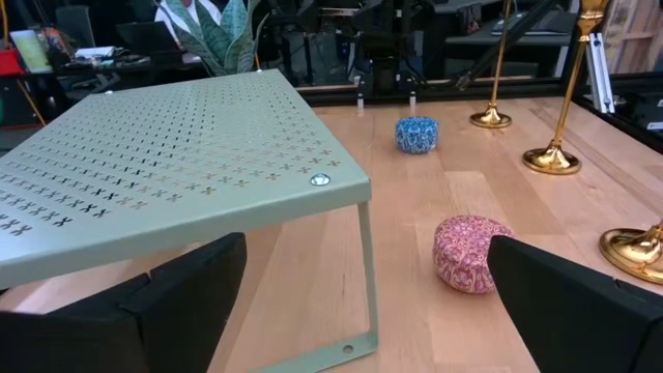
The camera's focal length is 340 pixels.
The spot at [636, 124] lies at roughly 21 in from the camera.
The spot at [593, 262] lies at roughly 11 in from the camera.
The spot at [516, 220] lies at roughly 14 in from the camera.
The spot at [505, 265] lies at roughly 4 in from the camera.
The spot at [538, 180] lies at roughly 16 in from the camera.
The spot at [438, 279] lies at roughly 11 in from the camera.
